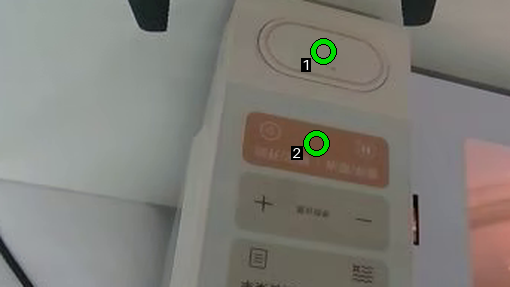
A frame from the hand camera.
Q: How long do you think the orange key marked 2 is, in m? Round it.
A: 0.06
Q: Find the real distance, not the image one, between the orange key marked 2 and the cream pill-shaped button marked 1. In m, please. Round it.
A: 0.05
